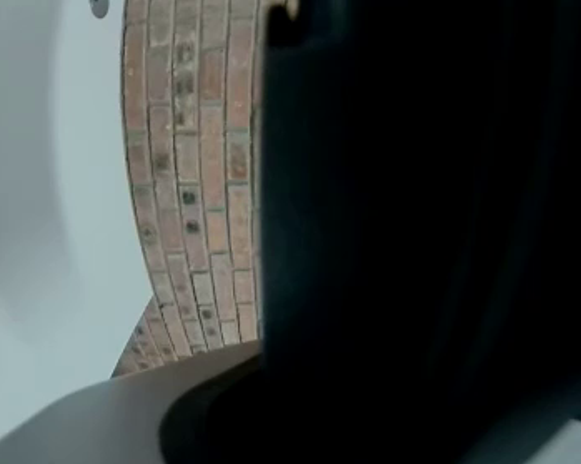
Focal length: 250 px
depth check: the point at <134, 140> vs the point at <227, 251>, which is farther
the point at <227, 251>
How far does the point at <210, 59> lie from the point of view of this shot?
53.3 centimeters
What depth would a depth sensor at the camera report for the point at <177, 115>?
58.5 centimeters
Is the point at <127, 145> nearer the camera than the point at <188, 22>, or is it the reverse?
the point at <188, 22>
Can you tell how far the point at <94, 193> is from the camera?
50.2 centimeters
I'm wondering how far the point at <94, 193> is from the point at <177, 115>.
27.0 centimeters
